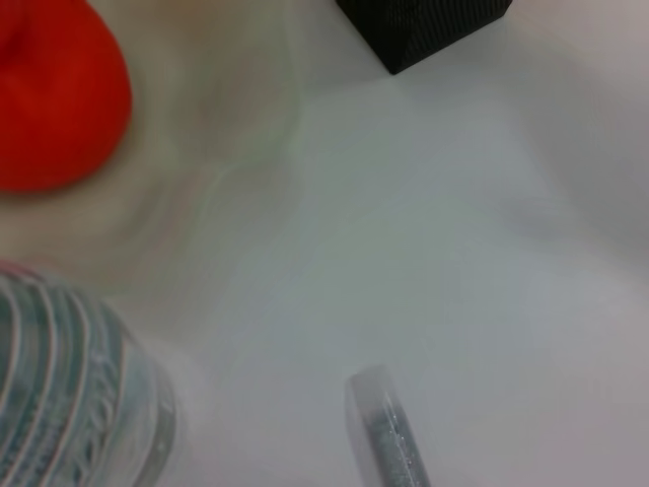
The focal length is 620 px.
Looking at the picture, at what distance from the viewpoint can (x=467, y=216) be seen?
0.274 metres

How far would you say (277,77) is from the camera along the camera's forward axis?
0.285m

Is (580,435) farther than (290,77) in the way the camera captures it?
No

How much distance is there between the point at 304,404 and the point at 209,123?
12.8 centimetres

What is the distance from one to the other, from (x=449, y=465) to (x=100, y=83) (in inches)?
7.67

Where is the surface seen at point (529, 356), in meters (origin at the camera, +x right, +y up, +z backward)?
(0.087, -0.046, -0.256)

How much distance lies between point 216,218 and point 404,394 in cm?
10.5

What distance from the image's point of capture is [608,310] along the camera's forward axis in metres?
0.267

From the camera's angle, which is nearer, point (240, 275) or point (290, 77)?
point (240, 275)

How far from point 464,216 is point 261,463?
0.134 m

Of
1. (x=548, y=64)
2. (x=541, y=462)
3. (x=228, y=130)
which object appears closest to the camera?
(x=541, y=462)

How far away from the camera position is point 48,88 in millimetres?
216

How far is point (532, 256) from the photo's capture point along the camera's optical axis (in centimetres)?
27.2

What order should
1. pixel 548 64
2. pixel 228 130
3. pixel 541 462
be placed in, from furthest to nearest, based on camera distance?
pixel 548 64
pixel 228 130
pixel 541 462

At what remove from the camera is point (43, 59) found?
21.6 cm

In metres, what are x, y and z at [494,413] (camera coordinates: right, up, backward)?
(0.070, -0.066, -0.247)

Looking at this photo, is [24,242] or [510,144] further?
[510,144]

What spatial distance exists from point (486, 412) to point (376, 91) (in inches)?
5.91

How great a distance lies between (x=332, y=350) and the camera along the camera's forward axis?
247 mm

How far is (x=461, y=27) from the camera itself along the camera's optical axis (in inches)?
11.46

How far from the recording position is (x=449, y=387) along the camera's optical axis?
0.248 m

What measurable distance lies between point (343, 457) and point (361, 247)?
0.278 feet

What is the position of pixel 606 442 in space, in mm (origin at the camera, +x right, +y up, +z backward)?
(115, -78, -248)
